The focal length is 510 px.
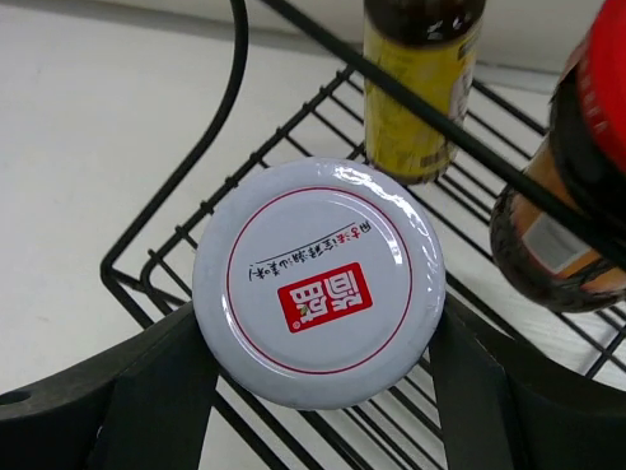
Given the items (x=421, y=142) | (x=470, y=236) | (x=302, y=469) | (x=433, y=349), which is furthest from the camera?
(x=470, y=236)

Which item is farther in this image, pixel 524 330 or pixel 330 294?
pixel 524 330

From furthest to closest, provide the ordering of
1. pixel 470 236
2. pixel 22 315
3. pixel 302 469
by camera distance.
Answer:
pixel 22 315 > pixel 470 236 > pixel 302 469

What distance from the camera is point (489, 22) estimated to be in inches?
15.12

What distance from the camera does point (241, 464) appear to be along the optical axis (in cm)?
35.1

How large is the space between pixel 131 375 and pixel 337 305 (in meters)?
0.048

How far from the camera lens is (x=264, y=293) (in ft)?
0.389

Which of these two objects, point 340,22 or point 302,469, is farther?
point 340,22

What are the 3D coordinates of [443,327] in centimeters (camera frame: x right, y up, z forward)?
(3.2, -2.3, 12.3)

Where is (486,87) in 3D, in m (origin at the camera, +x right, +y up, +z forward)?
(0.145, 0.124, 0.412)

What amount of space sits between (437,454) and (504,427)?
286 mm

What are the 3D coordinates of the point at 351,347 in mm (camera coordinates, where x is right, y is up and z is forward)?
(9, -26, 116)

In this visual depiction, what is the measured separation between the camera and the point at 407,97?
0.448ft

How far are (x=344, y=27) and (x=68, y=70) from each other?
10.08 inches

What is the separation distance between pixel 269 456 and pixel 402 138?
0.436 feet

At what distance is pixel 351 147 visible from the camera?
41.0 centimetres

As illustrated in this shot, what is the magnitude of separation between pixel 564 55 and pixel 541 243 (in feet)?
0.985

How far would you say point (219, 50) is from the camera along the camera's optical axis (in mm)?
456

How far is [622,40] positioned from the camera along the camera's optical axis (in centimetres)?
9.7

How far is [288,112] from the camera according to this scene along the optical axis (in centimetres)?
42.7

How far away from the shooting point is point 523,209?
170 millimetres

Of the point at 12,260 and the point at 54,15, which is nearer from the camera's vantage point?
the point at 12,260

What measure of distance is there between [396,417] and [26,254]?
322mm
